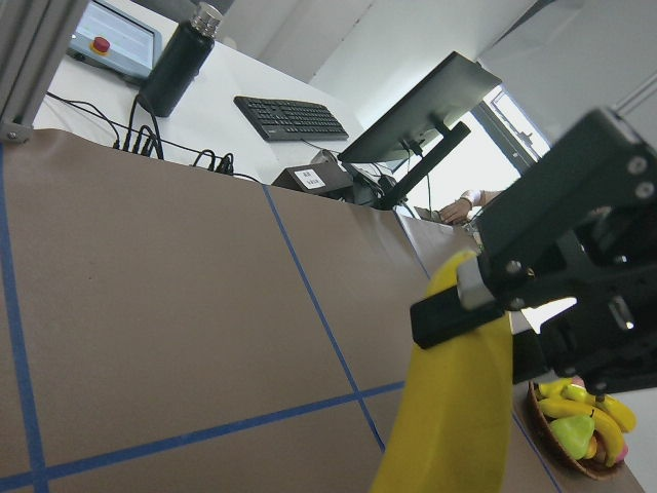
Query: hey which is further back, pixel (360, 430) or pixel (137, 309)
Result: pixel (360, 430)
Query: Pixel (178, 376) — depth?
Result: 49.3cm
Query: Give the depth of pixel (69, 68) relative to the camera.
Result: 84.5cm
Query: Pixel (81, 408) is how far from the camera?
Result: 41.2cm
